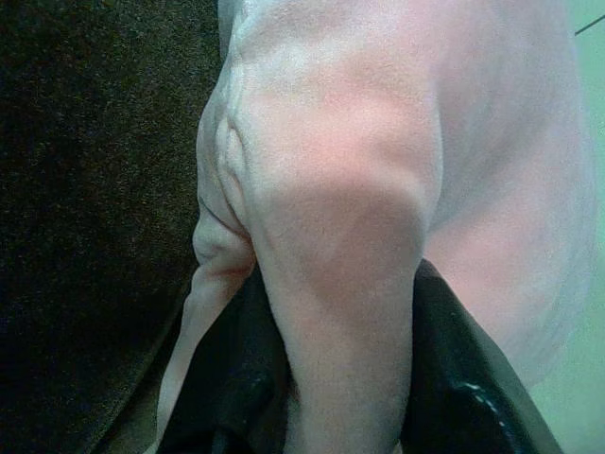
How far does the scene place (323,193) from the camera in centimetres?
6.5

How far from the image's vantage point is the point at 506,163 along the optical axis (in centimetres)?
11.1

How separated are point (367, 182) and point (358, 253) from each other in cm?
1.2

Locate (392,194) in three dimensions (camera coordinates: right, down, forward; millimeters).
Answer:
(14, -6, 65)

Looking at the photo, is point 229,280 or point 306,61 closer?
point 306,61

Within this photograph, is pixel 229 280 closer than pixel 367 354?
No

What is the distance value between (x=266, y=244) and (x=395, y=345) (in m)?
0.027

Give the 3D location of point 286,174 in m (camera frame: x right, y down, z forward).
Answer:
(-0.003, -0.009, 0.066)

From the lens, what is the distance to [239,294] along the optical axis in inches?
2.72

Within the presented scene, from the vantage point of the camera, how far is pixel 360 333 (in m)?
0.063

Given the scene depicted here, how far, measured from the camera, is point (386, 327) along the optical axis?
0.208 ft

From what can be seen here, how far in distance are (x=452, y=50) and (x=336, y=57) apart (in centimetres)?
2.6

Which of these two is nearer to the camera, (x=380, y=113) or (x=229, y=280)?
(x=380, y=113)

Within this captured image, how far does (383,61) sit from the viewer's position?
0.073m

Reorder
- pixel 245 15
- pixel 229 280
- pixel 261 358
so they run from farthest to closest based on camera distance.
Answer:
pixel 229 280, pixel 245 15, pixel 261 358

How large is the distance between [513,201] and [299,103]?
81 mm

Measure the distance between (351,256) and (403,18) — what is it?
0.163 feet

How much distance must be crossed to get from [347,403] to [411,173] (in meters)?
0.040

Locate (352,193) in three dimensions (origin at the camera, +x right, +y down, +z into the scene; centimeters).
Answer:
(0.8, -0.6, 6.4)

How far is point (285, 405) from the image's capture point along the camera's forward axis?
61 mm

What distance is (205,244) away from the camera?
0.376 feet

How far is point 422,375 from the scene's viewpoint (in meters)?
0.060

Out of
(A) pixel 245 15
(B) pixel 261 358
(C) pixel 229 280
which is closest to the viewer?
(B) pixel 261 358
